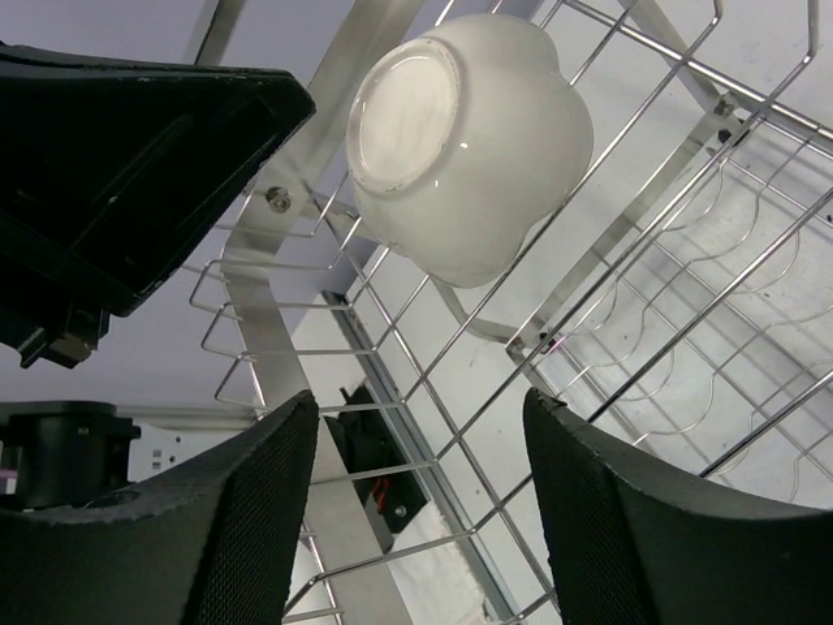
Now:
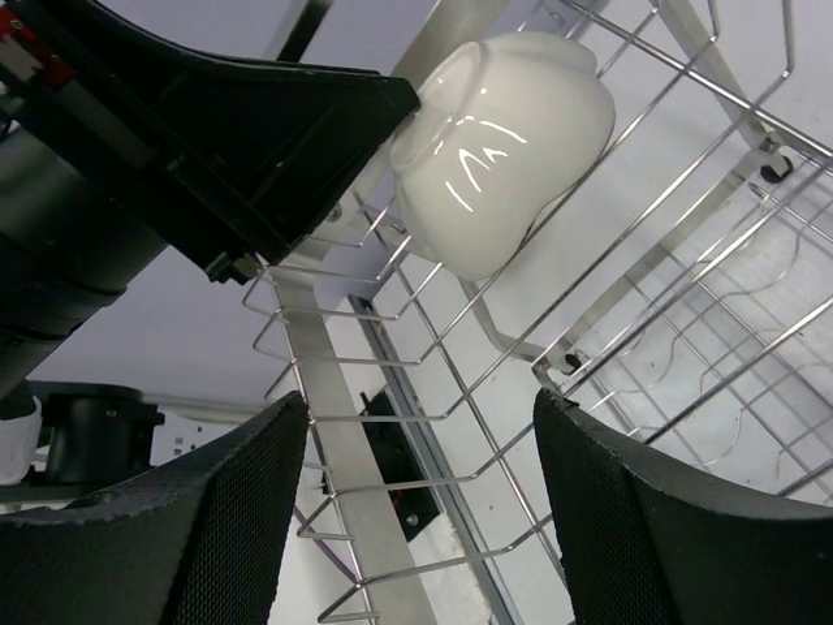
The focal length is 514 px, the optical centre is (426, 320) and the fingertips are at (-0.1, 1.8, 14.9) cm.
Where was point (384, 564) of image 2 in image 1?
[349, 556]
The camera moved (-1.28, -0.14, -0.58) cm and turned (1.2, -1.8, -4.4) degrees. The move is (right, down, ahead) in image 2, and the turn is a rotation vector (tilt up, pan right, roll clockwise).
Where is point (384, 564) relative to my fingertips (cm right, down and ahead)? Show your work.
Same point in image 1: (349, 556)
Lens distortion: small
Without the rotation = (349, 556) rotated by (-1.2, 1.8, 4.4) degrees = (346, 562)
Shift in x = 346 - 384 = -38 px
Pixels from centre = 346 - 426 = -80 px
Depth = (focal length × move right - pixels from centre × move ahead) / shift = (514 × (-1.28) - (-80) × (-0.58)) / (-38) = (-657.92 - 46.4) / (-38) = -704.32 / (-38) = 18.5 cm
Right of the camera = (x - centre x) × depth / focal length = (384 - 426) × 18.5 / 514 = -1.5 cm
Down from the camera = (y - centre y) × depth / focal length = (564 - 320) × 18.5 / 514 = 8.8 cm
Offset = (right, down, depth) - fingertips = (-1.5, 8.8, 18.5) - (-0.1, 1.8, 14.9) = (-1.4, 7.0, 3.6) cm
If I closed now, would that point be between the fingertips? no
